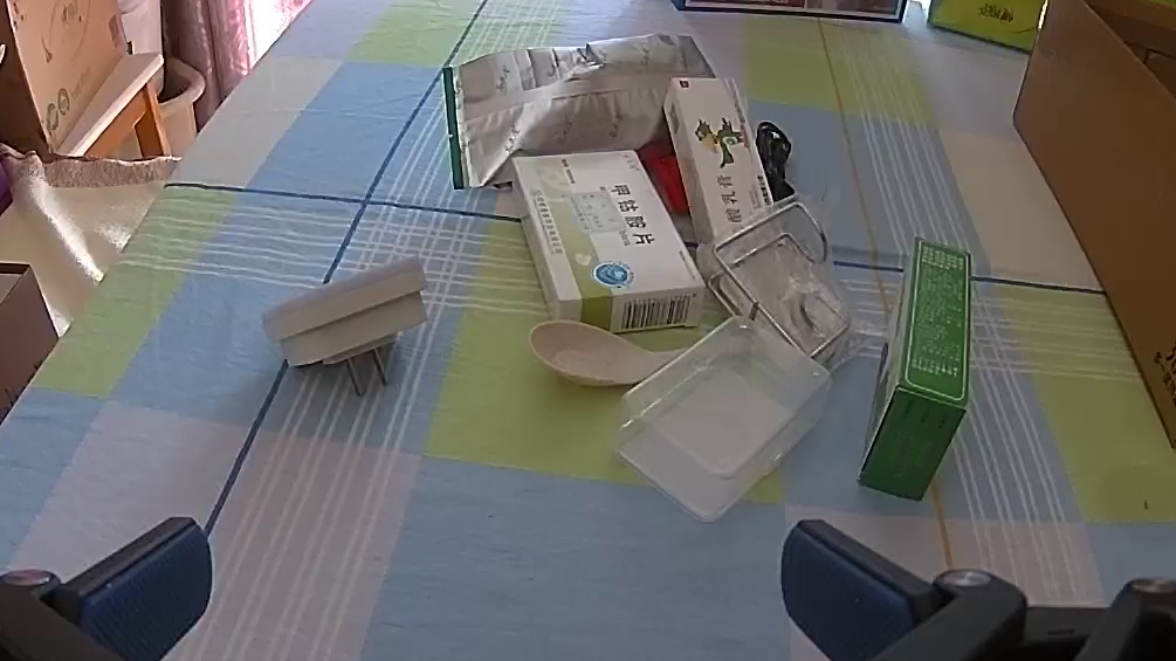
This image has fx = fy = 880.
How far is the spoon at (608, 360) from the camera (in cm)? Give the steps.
True size ≈ 5.8 cm
Opposite edges: (530, 338), (652, 373)
Size in the image = √((652 − 530)² + (373 − 338)²) = 127 px
Depth = focal length × true size / size in the image = 880 × 5.8 / 127 = 40.2 cm
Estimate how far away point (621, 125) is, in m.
0.49
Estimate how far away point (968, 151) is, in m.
0.55
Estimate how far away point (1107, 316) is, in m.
0.42
